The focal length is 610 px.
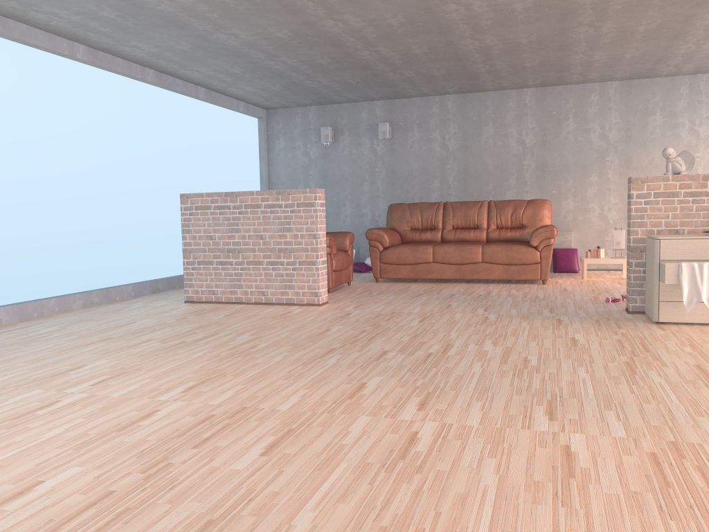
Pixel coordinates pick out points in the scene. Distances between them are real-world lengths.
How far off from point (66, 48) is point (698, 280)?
18.1 feet

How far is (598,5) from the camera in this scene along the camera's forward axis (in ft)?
16.4

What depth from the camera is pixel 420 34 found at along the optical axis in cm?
569

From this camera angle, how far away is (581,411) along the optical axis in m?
2.47

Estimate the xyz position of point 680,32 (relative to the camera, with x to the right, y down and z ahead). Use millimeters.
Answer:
(3102, -2218, 5846)

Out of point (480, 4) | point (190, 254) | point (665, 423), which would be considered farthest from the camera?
point (190, 254)

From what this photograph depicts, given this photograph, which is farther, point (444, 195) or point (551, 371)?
point (444, 195)

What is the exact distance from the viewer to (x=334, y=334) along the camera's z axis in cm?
421

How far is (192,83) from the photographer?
7.54 metres

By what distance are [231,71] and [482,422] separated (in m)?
5.72

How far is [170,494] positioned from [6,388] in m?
1.69

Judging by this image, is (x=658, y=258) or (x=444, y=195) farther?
(x=444, y=195)

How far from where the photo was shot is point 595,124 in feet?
26.5

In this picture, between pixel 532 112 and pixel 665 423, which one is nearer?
pixel 665 423

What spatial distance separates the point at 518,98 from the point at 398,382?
642 cm

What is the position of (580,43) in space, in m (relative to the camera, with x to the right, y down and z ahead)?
(2.27, -2.22, 6.16)

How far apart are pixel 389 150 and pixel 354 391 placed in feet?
21.5

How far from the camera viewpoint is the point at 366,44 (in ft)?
19.7

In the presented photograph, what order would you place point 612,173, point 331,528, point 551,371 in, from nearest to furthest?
point 331,528 < point 551,371 < point 612,173

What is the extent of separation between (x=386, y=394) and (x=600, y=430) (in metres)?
0.92

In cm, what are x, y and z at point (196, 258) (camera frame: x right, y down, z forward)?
(-151, -7, 590)

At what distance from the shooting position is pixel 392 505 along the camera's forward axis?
5.61 feet

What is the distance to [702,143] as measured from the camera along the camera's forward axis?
25.4ft
